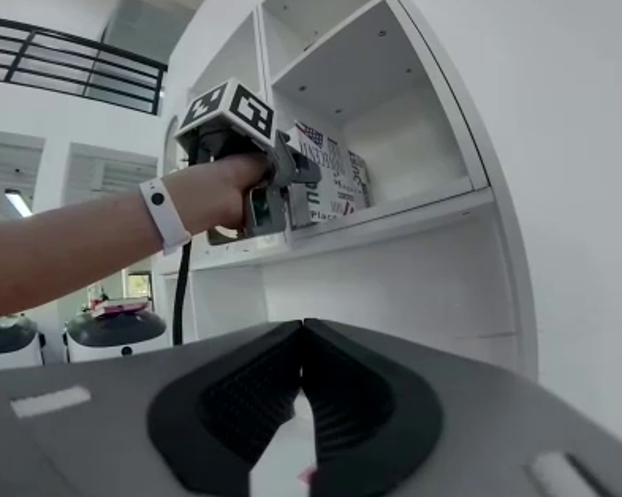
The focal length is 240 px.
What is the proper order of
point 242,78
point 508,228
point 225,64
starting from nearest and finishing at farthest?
point 508,228
point 225,64
point 242,78

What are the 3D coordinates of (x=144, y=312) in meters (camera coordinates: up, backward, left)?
(-0.371, -1.146, 0.887)

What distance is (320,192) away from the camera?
37.0 cm

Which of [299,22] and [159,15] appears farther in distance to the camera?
[159,15]

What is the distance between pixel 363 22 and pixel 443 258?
45.3 centimetres

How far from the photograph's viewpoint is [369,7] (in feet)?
0.80

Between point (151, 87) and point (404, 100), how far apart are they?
271.4cm

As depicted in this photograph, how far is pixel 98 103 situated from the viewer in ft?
4.61

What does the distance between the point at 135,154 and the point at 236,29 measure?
71.09 inches

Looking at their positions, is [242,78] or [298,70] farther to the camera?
[242,78]

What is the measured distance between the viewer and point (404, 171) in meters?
0.48

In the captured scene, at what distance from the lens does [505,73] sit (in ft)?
1.06

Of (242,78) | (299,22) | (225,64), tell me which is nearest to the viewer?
(299,22)

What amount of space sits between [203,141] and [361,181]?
14.30 inches

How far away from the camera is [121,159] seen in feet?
5.70

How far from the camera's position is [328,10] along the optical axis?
0.45 metres

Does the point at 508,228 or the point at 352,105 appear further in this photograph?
the point at 352,105

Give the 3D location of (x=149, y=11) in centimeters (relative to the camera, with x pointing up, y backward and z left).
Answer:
(268.4, -164.7, 193.1)

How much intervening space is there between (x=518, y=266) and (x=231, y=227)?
0.930 ft

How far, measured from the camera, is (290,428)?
656 mm

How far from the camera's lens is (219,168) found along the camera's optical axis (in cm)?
21.0

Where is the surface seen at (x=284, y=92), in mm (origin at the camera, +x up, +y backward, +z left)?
(310, -415, 55)

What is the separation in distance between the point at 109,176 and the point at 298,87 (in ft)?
8.83
